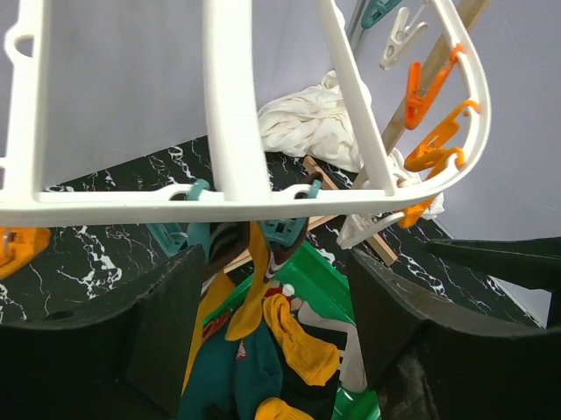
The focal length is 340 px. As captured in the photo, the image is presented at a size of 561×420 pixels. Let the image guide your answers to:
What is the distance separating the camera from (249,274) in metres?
0.560

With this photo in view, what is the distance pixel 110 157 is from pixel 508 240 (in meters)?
0.769

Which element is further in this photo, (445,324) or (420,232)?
(420,232)

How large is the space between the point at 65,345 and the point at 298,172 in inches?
26.34

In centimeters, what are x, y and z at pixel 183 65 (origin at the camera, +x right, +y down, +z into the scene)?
(-16.1, -24.3, 55.7)

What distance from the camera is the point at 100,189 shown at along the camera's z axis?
23.34 inches

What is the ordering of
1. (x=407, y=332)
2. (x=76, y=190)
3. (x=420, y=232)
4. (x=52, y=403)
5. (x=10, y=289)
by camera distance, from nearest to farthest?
1. (x=52, y=403)
2. (x=407, y=332)
3. (x=10, y=289)
4. (x=76, y=190)
5. (x=420, y=232)

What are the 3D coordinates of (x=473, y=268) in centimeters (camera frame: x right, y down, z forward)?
(10.5, 3.0, 18.6)

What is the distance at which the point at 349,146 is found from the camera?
2.348 feet

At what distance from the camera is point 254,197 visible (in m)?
0.142

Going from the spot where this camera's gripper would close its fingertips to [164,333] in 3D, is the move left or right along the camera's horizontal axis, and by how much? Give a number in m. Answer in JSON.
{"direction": "left", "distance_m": 0.031}

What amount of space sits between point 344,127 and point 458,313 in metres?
0.675

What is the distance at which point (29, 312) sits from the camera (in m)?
0.464

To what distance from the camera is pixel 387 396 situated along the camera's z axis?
0.096 metres

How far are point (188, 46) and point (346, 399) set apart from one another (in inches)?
22.82

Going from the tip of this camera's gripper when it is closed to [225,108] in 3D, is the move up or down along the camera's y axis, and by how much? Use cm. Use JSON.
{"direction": "up", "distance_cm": 6.7}

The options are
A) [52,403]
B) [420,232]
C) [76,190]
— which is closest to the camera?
[52,403]

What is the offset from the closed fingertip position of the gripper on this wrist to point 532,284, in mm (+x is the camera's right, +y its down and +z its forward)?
(132, 18, 26)

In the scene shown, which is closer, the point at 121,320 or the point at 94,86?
the point at 121,320

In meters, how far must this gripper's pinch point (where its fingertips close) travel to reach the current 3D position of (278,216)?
0.018

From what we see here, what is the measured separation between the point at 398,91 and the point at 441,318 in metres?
0.743

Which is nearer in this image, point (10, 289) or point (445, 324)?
point (445, 324)

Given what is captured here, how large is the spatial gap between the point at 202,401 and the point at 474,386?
43.3 cm

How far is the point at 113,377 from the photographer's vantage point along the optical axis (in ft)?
0.221

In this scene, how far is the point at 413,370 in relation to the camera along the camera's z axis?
0.078m

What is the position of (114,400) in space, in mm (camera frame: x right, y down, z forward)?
(-35, 39, 71)

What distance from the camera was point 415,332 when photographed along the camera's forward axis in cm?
7.7
